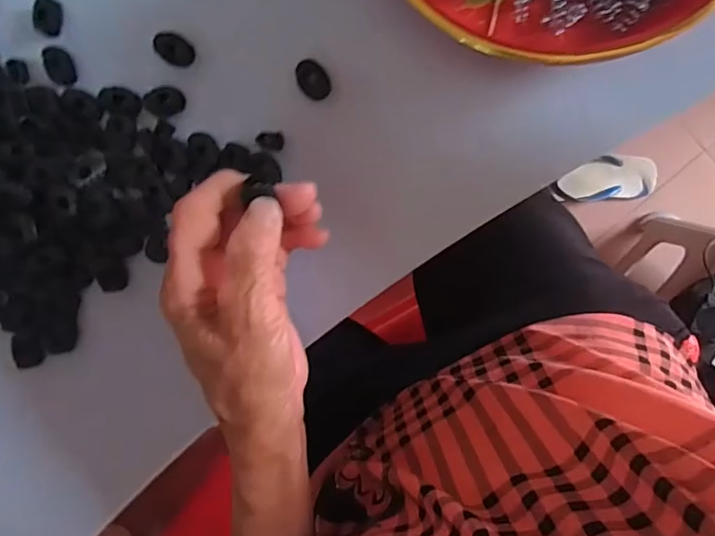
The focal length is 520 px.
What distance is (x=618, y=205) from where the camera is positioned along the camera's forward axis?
3.080 ft

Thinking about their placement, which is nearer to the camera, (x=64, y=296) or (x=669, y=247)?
(x=64, y=296)

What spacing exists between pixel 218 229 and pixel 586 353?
0.265 m

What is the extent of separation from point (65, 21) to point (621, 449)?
0.384 metres

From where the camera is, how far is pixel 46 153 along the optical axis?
0.306m

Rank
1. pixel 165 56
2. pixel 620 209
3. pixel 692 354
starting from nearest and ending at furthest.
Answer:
pixel 165 56 → pixel 692 354 → pixel 620 209

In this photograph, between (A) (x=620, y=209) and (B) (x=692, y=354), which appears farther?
(A) (x=620, y=209)

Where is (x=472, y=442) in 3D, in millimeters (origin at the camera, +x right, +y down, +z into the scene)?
(72, 109, 321)

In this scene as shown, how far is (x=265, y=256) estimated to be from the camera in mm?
241

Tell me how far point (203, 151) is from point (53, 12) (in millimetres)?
121

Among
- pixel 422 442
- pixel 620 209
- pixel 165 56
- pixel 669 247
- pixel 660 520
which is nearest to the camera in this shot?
pixel 660 520

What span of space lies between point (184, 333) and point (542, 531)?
18.9 centimetres

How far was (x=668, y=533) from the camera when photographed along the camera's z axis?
201 millimetres

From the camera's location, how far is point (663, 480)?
210mm

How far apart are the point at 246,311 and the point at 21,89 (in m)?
0.208

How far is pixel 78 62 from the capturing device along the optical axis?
1.039 feet

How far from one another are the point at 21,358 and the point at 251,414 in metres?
0.173

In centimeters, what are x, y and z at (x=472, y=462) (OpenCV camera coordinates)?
(6.8, 11.5, 30.5)

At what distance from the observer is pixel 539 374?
0.359 metres

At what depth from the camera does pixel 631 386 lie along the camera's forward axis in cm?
30.6

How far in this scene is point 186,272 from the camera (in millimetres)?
247

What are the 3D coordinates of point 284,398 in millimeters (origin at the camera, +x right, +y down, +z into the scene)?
(-35, 63, 253)

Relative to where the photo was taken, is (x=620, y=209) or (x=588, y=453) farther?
(x=620, y=209)
